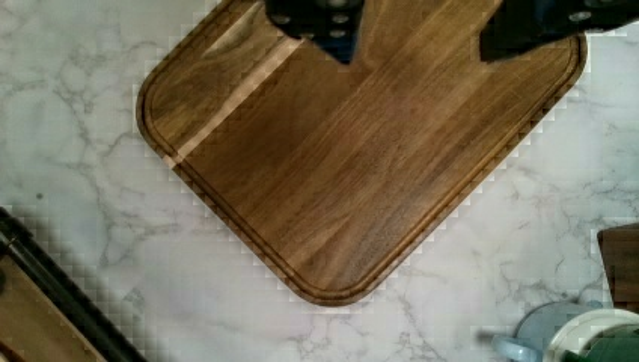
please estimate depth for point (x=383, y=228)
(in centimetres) In this image, the depth of point (x=383, y=228) is roughly 44.9 centimetres.
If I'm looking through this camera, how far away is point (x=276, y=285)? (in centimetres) In this image, the depth of point (x=276, y=285) is roughly 46.0 centimetres.
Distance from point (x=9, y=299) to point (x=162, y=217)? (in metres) Measured point to point, point (x=162, y=217) and point (x=9, y=299) are 0.143 metres apart.
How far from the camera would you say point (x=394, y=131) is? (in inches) The distance between the lens and point (x=394, y=131) is 18.0 inches.
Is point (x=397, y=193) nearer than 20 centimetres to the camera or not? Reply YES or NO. NO.
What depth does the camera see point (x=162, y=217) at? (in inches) Point (x=162, y=217) is at a depth of 18.6 inches.
